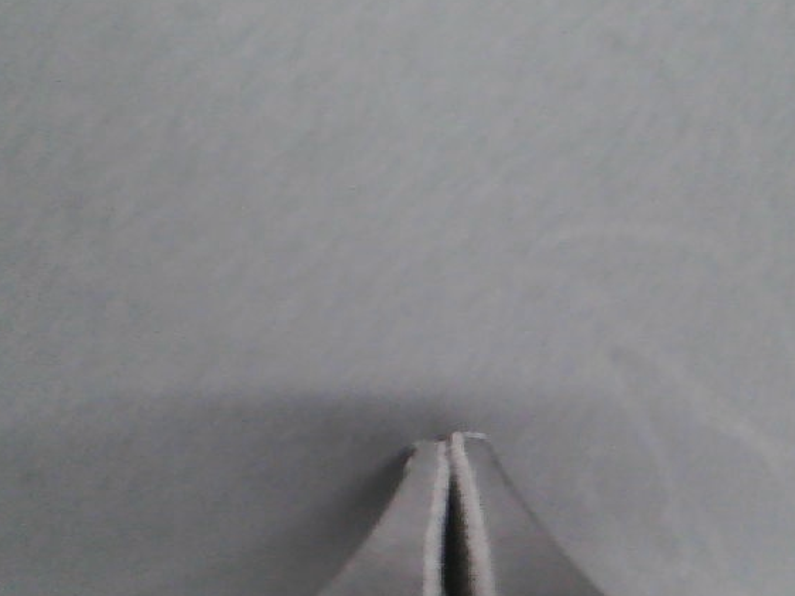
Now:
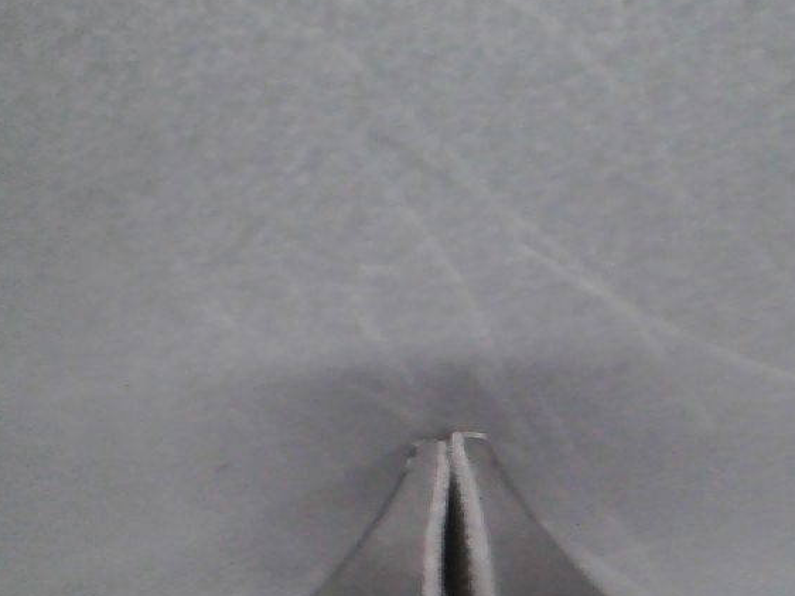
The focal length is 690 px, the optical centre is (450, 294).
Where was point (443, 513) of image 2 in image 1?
on the gripper
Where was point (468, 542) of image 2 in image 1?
on the gripper
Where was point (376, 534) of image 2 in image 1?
on the gripper
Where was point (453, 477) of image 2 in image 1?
on the gripper
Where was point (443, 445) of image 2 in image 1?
on the gripper
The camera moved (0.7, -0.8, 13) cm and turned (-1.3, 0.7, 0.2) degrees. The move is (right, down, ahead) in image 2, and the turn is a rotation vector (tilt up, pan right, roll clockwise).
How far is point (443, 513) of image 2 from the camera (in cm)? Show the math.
Match in image 1: it moves with the camera, so can't triangulate
Depth ≈ 9.0 cm
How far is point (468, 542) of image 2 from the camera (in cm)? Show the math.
Match in image 1: it moves with the camera, so can't triangulate
Depth ≈ 8.3 cm
